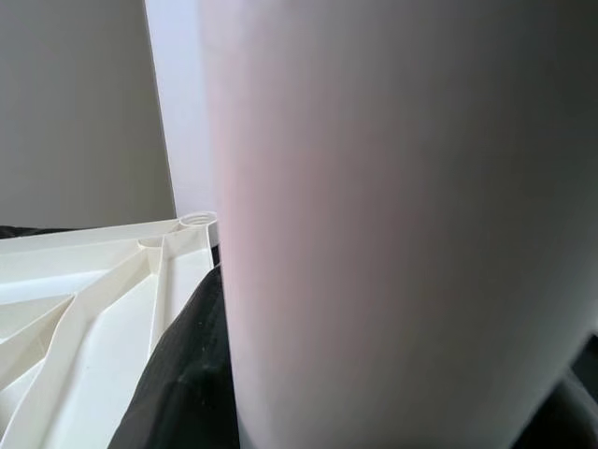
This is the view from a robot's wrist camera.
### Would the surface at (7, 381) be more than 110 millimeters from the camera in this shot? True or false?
True

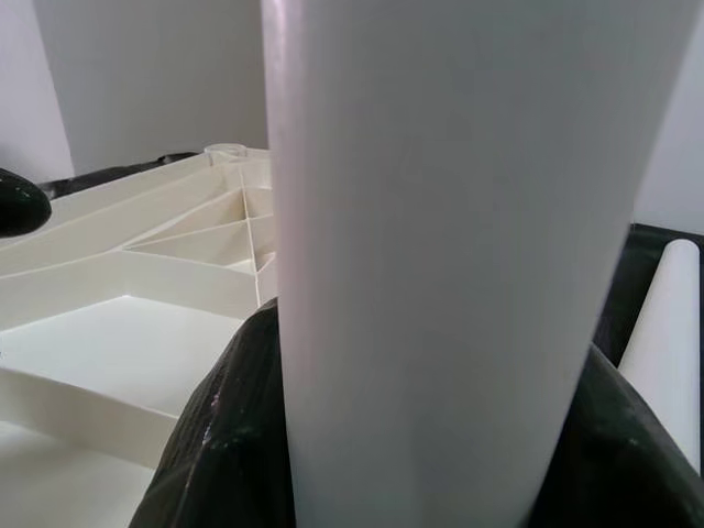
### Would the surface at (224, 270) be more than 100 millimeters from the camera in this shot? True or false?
True

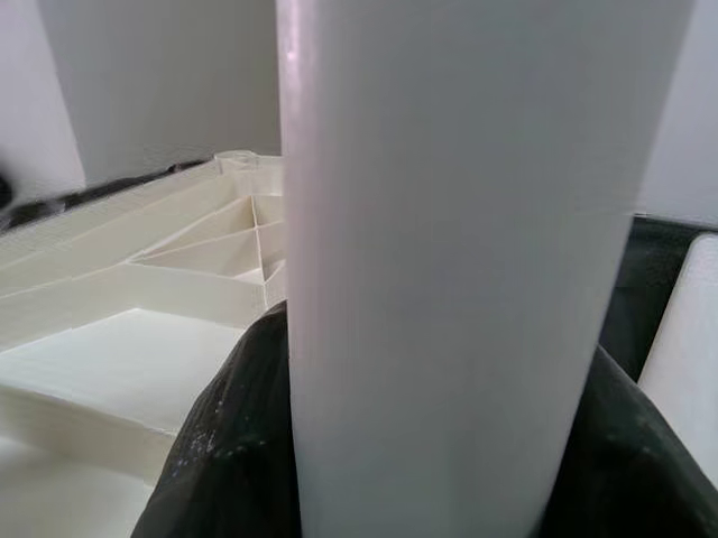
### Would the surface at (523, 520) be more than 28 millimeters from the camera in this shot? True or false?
True

